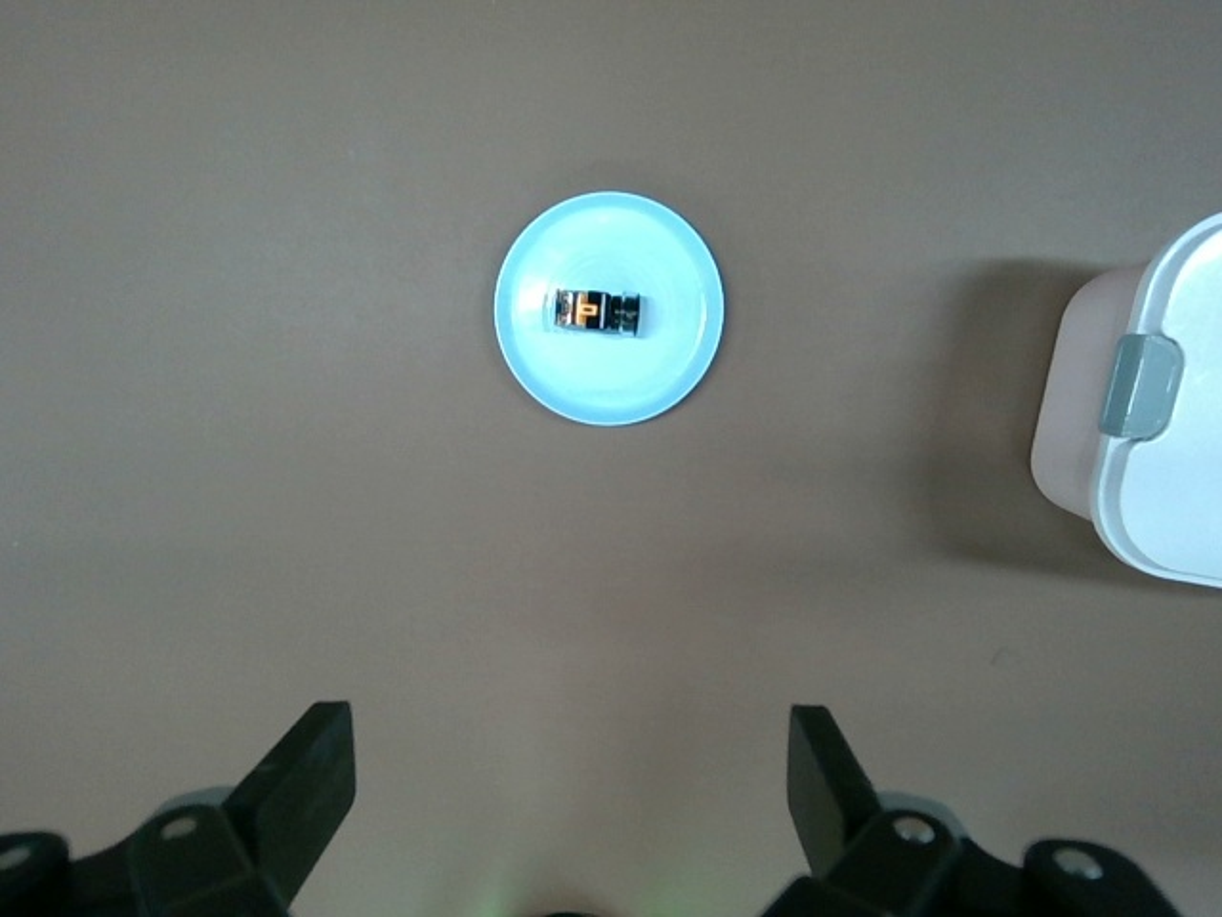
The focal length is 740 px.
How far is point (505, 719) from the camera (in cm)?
67.2
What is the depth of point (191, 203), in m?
0.61
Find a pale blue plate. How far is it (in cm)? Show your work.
Pixel: (608, 239)
Opposite edges: (609, 191), (609, 425)
Span in the image = 425 - 191 = 234 px
Physical span ≈ 18.6 cm
Depth = focal length · physical span / span in the image = 740 · 18.6 / 234 = 58.8 cm
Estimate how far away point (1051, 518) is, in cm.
63.1
